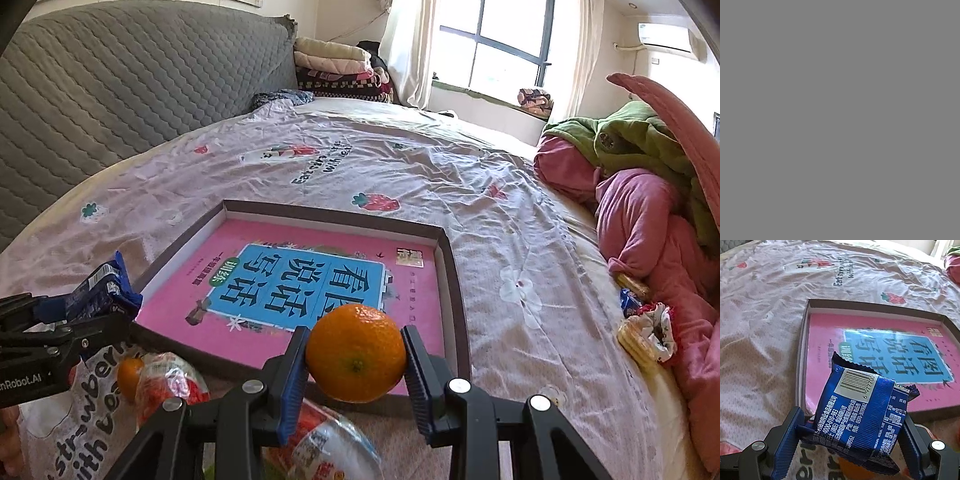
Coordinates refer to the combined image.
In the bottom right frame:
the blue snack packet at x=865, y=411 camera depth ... 10 cm
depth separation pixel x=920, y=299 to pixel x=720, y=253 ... 16 cm
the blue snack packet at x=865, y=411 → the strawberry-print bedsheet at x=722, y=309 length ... 33 cm
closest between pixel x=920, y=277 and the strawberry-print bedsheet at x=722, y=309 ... The strawberry-print bedsheet at x=722, y=309
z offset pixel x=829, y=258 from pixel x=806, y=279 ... 15 cm
